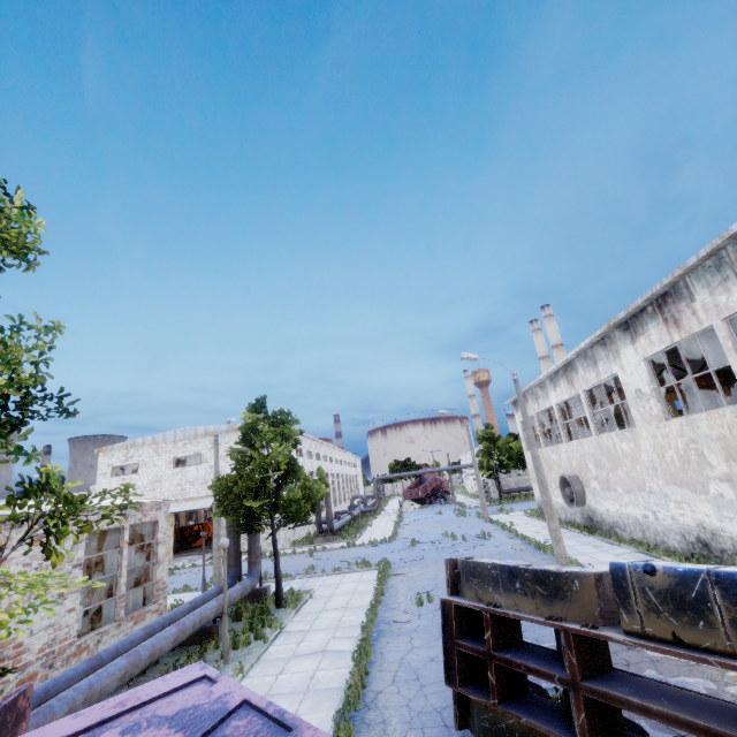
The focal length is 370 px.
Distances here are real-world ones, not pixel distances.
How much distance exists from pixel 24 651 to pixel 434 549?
19.6 meters

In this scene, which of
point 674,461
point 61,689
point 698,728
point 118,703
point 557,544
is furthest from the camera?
point 557,544

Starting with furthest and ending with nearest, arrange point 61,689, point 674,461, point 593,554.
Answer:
point 593,554 → point 674,461 → point 61,689

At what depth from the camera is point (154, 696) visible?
300 cm

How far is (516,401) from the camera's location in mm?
32688

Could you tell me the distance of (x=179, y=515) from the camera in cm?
4788

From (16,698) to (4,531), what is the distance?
9015 mm

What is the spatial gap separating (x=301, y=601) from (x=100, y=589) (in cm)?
841

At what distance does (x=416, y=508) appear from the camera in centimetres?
5388

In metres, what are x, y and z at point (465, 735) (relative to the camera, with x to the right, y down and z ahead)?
(1.77, 6.68, 6.71)

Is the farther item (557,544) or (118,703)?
(557,544)

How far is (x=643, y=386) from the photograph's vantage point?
1573 cm

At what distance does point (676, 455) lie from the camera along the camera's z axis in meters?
14.4

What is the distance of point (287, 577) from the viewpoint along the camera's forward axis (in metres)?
21.1

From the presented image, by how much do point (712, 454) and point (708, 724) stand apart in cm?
1199

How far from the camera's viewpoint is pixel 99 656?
373 inches

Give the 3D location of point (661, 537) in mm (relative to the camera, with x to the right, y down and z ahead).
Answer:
(12775, 7354, 16062)

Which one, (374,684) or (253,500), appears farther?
(253,500)

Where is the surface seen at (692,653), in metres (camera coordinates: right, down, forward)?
(3.75, 3.30, 4.26)

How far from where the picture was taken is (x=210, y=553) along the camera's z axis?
110 feet

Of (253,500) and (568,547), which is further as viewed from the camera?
(568,547)

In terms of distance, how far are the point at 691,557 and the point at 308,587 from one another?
54.5ft

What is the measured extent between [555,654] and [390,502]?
77.7 metres
